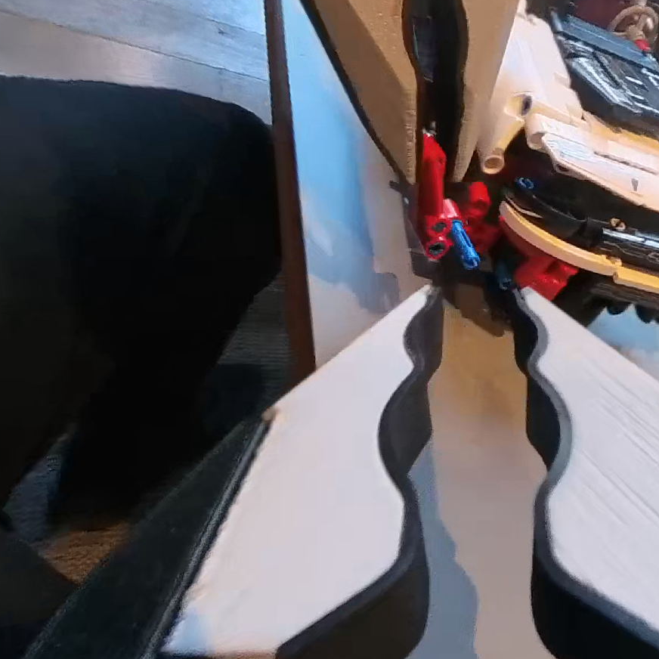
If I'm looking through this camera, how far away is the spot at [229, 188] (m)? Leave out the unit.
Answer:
0.391
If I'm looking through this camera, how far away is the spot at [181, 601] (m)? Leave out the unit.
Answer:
0.072
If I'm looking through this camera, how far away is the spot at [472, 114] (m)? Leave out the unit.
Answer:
0.154
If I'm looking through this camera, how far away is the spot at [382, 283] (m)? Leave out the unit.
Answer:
0.222
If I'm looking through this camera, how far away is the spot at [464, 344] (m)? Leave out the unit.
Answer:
0.216
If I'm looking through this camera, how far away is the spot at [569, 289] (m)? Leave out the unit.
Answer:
0.196
